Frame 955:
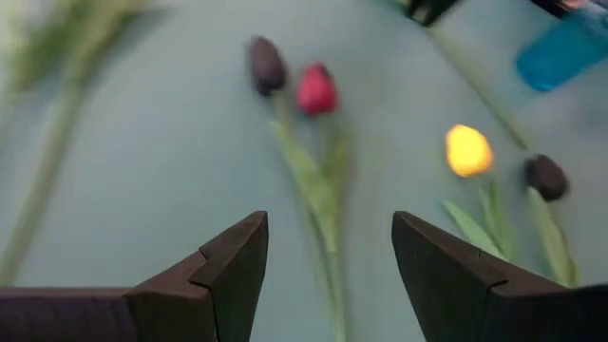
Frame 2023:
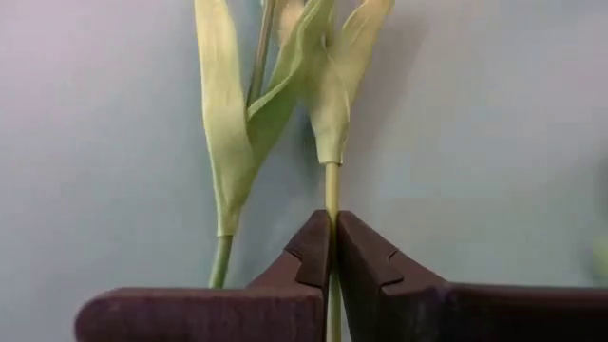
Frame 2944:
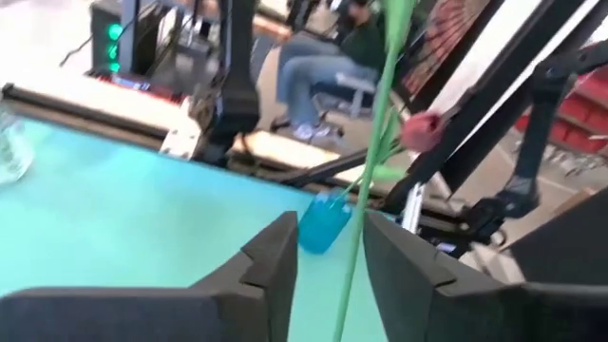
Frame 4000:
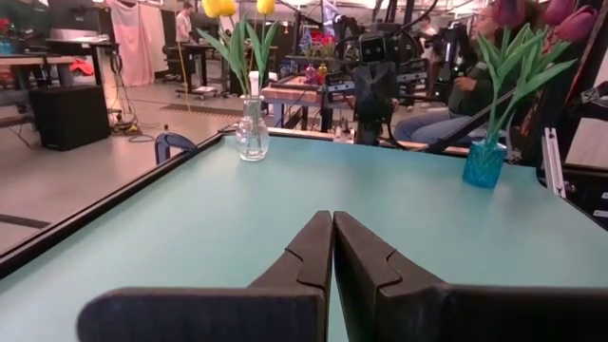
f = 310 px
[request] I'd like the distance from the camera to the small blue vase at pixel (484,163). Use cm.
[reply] I'd say 58.8 cm.
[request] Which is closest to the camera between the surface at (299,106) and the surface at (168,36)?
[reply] the surface at (299,106)
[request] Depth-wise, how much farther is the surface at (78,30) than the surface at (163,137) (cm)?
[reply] I'd say 294.1 cm.
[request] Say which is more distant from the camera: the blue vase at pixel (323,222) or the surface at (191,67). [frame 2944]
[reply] The surface at (191,67) lies farther out.
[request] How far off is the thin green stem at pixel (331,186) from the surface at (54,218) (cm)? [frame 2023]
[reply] Roughly 9.2 cm in a straight line.
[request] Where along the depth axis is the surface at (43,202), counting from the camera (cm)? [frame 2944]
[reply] Somewhere near 38.2 cm.
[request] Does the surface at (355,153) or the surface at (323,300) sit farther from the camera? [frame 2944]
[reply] The surface at (355,153) is further.
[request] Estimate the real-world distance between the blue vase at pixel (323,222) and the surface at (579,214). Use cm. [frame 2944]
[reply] approx 231.8 cm
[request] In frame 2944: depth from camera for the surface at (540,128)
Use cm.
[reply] Roughly 59.3 cm.
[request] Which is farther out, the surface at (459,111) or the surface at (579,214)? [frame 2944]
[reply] The surface at (579,214) is further.
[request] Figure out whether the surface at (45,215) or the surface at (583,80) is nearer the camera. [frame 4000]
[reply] the surface at (583,80)
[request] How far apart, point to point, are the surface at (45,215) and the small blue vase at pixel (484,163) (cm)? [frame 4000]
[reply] I get 247.0 cm.
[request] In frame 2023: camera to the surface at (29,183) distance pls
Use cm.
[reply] The depth is 10.1 cm.
